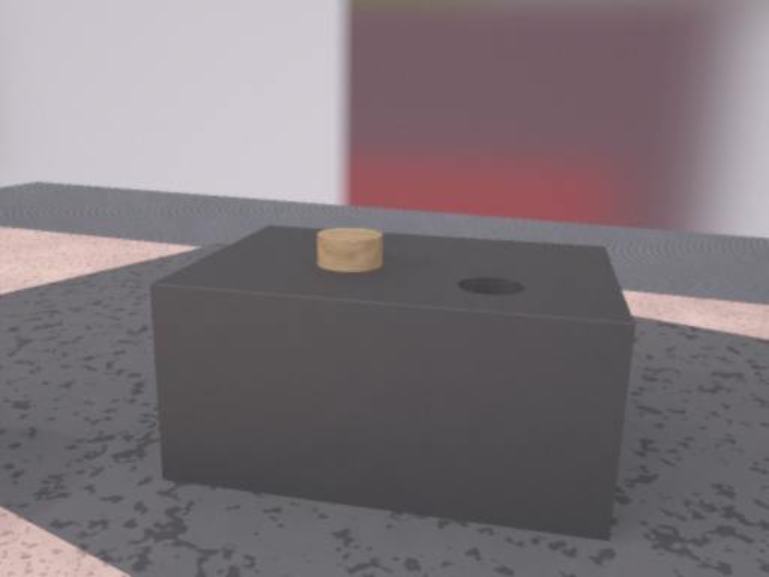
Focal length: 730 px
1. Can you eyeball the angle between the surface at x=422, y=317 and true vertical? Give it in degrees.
0
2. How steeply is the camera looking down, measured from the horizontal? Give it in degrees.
16
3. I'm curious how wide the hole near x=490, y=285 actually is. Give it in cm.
2.1
